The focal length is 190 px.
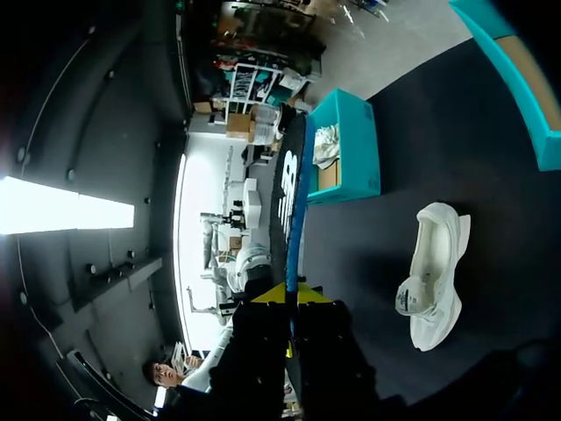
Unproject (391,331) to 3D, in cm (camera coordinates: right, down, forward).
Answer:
(25.4, 29.9, 35.5)

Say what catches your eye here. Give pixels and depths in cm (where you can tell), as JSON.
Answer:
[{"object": "insole", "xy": [294, 184]}, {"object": "shoe", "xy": [434, 273], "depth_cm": 26.6}]

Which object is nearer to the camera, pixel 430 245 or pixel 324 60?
pixel 430 245

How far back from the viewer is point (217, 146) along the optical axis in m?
4.356

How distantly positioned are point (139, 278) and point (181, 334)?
249.1 cm

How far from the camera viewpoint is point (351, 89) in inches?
66.74

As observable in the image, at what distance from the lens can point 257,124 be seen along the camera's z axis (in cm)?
251.1

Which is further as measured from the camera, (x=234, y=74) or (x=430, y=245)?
(x=234, y=74)

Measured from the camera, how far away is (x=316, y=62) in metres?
2.368

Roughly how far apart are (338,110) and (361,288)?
1.659ft

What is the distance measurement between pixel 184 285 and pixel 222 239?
5.574 ft

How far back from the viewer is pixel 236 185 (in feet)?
13.424

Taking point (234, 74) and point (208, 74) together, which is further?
point (234, 74)

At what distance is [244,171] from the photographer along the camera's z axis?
14.904 feet

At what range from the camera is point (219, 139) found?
4371 mm

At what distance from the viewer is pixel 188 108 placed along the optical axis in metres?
3.737

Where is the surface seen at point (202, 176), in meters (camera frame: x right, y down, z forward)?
(-2.297, -1.003, 4.244)

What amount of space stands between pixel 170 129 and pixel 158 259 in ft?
11.444
